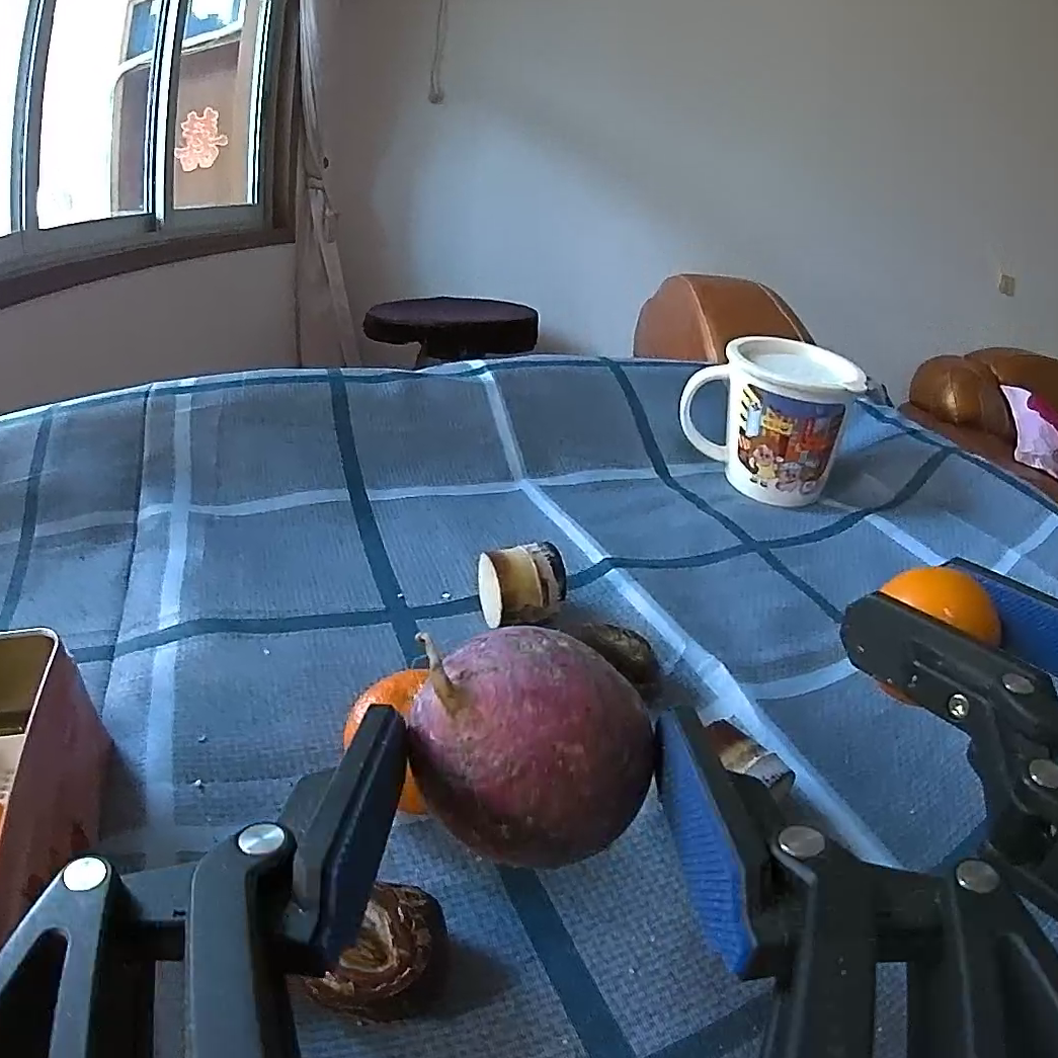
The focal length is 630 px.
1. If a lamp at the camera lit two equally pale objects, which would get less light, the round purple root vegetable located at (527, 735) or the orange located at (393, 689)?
the orange
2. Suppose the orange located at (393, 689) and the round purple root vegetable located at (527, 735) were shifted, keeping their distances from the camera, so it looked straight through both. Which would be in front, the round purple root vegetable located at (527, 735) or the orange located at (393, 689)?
the round purple root vegetable
